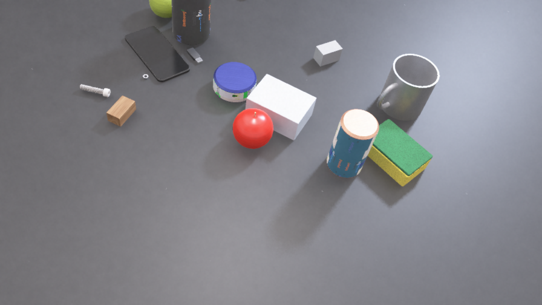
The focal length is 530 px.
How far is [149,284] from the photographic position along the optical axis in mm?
807

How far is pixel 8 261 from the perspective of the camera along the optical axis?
31.55 inches

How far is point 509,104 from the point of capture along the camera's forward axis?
3.737 ft

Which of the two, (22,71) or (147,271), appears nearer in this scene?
(147,271)

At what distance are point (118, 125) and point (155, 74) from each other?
0.464 ft

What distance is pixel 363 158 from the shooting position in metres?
0.93

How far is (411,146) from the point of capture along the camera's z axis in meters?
0.98

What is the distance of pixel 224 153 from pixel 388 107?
0.35m

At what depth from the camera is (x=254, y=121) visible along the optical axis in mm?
937

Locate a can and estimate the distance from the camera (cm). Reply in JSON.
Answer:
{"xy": [352, 143], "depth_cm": 88.7}

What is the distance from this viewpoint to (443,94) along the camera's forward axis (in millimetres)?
1135

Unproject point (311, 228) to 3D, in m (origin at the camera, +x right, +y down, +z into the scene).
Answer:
(0.069, 0.128, 0.899)

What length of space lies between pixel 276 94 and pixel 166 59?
25.1 centimetres

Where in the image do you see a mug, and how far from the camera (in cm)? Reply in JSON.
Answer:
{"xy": [404, 94], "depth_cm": 101.9}

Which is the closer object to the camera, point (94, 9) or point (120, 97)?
point (120, 97)

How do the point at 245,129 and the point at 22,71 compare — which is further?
the point at 22,71

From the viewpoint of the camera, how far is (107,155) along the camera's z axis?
93.8 cm

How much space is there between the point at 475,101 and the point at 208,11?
59.2 centimetres

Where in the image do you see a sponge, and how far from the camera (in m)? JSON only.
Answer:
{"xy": [398, 153], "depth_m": 0.969}

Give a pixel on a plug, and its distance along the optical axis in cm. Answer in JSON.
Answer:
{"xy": [195, 55], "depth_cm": 110.3}

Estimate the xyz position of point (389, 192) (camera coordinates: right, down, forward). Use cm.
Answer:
(21.4, 7.2, 96.4)
